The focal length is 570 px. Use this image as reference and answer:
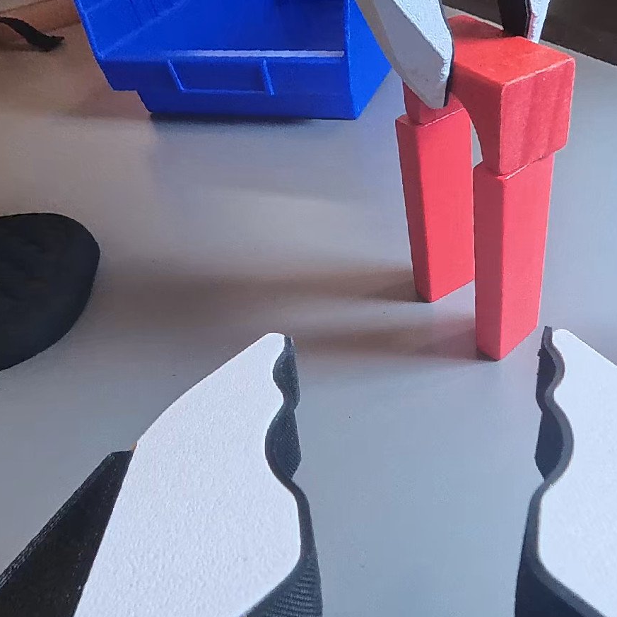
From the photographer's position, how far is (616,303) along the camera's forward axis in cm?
25.4

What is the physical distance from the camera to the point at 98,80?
612mm

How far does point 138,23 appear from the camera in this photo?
1.732ft

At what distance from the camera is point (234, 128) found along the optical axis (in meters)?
0.48

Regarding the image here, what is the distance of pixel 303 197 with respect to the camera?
1.266ft

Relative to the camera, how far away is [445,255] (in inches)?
10.59

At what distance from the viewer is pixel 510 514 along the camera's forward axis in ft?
0.62

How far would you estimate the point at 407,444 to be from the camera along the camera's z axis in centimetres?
22.5
